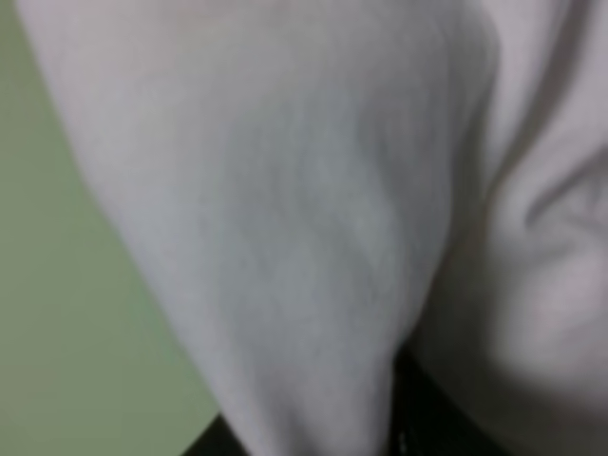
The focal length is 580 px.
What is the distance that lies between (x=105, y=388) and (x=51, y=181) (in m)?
0.084

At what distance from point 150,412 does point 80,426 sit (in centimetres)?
3.2

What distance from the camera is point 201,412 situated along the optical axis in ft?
0.698

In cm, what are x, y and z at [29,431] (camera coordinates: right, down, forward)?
(-11.0, 8.3, 23.3)

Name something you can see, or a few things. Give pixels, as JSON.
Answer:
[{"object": "blurred white short sleeve", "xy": [313, 208]}]

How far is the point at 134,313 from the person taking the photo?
0.221 meters

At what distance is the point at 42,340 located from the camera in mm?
233

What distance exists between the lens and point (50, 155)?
0.764ft

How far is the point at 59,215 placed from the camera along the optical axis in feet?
0.759

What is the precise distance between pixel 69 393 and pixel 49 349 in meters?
0.019

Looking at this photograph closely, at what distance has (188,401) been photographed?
214 mm

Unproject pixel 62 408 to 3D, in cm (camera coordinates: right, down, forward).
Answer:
(-9.5, 7.2, 22.9)

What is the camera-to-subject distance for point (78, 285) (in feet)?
0.749

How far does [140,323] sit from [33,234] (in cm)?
5.9

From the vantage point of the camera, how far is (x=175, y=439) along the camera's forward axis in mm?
216
